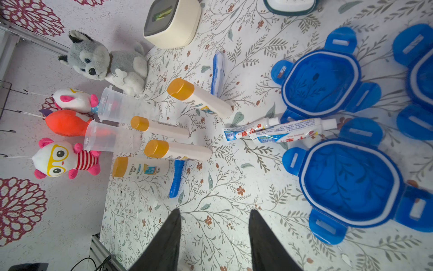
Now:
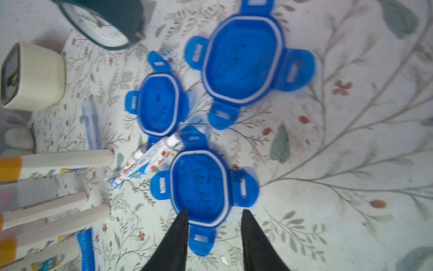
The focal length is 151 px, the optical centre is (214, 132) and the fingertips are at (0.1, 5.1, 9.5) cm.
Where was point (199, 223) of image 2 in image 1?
[331, 213]
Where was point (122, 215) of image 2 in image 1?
[224, 164]
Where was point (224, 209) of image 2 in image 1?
[378, 216]
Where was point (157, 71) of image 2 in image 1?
[330, 49]
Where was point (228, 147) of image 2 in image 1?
[410, 160]
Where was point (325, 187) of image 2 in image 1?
out of view
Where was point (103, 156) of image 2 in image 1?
[227, 109]
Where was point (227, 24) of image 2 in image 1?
out of view
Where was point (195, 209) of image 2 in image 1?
[325, 197]
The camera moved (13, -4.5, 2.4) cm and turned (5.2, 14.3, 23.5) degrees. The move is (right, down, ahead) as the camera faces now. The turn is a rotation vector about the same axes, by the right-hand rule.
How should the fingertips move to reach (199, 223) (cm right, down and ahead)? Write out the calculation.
In image 1: (331, 213)
Lens distortion: small
Without the rotation = (331, 213) rotated by (-5.2, -14.3, -23.5) degrees = (304, 176)
Parallax in x = 304 - 199 = 105 px
Pixels from centre = 304 - 214 = 90 px
Depth = (focal length · move right - pixels from centre · move ahead) / parallax = (151 · 13 - 90 · 2.4) / 105 = (1963 - 216) / 105 = 1747 / 105 = 16.6 cm
Right of the camera ≈ -1.7 cm
Down from the camera ≈ 9.3 cm
Offset = (right, down, depth) - fingertips = (-1.7, 9.3, 16.6) - (0.1, 5.1, 9.5) = (-1.8, 4.2, 7.1) cm
Would closing now pinch that exact spot? no
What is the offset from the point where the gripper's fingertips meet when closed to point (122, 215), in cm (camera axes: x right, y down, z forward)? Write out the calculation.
In image 1: (224, 164)
Lens distortion: small
Without the rotation = (224, 164) rotated by (-5.2, -14.3, -23.5) degrees = (202, 179)
Parallax in x = 202 - 122 = 80 px
Pixels from centre = 202 - 214 = -12 px
Depth = (focal length · move right - pixels from centre · move ahead) / parallax = (151 · 13 - (-12) · 2.4) / 80 = (1963 - (-28.8)) / 80 = 1991.8 / 80 = 24.9 cm
Right of the camera ≈ -15.2 cm
Down from the camera ≈ 12.7 cm
Offset = (right, down, depth) - fingertips = (-15.2, 12.7, 24.9) - (0.1, 5.1, 9.5) = (-15.3, 7.6, 15.4) cm
Would closing now pinch that exact spot? no
